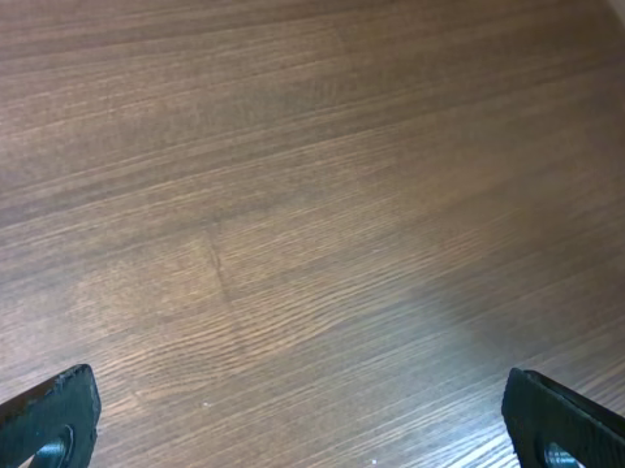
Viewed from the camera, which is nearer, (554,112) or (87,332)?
(87,332)

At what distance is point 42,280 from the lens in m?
0.28

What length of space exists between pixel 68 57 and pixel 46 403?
1.102ft

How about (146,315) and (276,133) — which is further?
(276,133)

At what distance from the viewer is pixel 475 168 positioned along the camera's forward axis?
370 mm

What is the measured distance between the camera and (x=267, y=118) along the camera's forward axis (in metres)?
0.34

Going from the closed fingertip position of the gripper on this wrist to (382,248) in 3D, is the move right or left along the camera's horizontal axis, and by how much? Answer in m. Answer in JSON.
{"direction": "right", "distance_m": 0.055}

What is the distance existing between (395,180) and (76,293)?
0.830ft

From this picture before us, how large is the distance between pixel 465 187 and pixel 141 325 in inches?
10.97

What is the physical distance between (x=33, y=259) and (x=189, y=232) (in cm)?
10.4

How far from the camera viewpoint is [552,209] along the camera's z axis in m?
0.37

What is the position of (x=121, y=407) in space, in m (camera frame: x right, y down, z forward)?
(-0.123, 0.112, 0.270)

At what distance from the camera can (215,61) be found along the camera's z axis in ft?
1.15

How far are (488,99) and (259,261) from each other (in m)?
0.27

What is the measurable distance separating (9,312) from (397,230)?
0.917ft

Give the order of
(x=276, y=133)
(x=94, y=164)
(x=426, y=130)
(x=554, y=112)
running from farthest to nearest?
(x=554, y=112)
(x=426, y=130)
(x=276, y=133)
(x=94, y=164)

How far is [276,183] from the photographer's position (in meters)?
0.33

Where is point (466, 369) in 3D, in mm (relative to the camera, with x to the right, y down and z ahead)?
(117, 103, 320)

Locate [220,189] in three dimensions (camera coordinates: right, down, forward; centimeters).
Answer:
(-7.0, -3.4, 32.1)

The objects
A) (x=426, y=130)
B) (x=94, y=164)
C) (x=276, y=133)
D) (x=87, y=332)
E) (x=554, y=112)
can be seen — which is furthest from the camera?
(x=554, y=112)

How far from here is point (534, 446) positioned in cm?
8.4

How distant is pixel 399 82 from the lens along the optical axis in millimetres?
380

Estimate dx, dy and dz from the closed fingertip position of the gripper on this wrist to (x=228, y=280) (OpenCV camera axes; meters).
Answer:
(-0.060, -0.001, 0.209)

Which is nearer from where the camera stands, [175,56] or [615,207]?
[175,56]

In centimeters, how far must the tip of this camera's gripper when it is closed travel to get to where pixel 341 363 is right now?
21.8

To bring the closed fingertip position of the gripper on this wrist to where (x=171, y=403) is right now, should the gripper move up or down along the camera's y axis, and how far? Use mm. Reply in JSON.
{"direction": "down", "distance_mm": 77}

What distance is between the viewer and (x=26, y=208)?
291 millimetres
